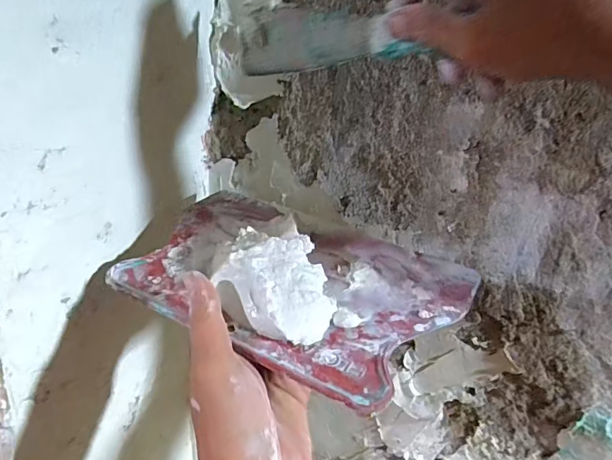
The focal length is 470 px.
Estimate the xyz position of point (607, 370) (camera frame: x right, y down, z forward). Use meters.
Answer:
(0.246, 0.114, 0.383)

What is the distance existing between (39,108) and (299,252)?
0.155m

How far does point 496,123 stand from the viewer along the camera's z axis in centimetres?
33.1

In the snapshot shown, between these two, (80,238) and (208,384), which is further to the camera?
(80,238)

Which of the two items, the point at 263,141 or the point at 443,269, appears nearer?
the point at 443,269

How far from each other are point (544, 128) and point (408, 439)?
0.305m

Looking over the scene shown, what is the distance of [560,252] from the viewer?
13.89 inches

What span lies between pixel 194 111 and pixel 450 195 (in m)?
0.215

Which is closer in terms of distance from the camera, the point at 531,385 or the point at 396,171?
the point at 396,171

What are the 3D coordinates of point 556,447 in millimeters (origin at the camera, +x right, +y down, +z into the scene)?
(226, 196, 422)

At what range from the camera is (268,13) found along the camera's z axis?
326 millimetres

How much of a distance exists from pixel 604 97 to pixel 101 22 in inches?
12.35

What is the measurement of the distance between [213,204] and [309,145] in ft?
0.294

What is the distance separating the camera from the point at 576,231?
1.127ft

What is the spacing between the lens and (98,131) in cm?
27.4

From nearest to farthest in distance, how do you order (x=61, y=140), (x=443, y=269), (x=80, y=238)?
(x=61, y=140) < (x=80, y=238) < (x=443, y=269)

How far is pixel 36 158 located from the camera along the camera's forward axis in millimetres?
228

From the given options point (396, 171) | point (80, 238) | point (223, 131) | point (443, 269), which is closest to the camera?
point (80, 238)

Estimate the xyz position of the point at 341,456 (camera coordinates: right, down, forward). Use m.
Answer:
(0.036, 0.231, 0.479)

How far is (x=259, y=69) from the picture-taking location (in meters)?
0.340

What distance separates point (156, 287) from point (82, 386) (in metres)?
0.091

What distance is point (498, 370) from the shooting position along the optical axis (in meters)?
0.409

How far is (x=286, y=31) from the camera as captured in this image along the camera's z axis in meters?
0.321
